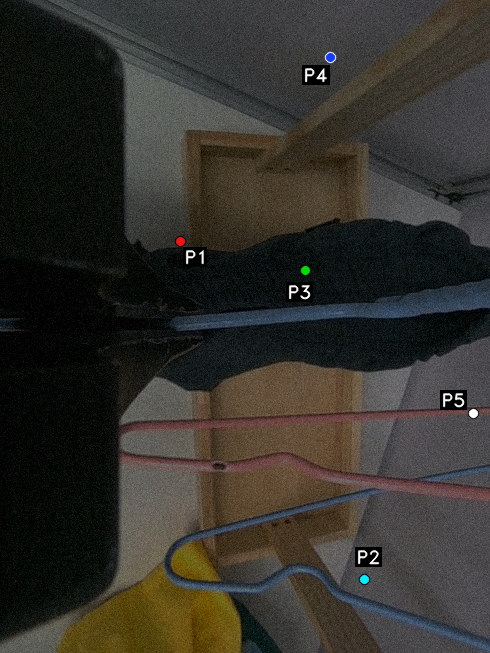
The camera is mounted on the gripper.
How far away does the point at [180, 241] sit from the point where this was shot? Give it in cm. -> 50.8
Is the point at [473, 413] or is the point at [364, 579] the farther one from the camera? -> point at [364, 579]
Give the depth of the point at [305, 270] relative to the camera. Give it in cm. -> 23.0
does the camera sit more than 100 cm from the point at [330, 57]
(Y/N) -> N.
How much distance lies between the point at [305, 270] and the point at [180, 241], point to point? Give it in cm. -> 31.2
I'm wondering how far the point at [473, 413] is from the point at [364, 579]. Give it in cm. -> 33.6
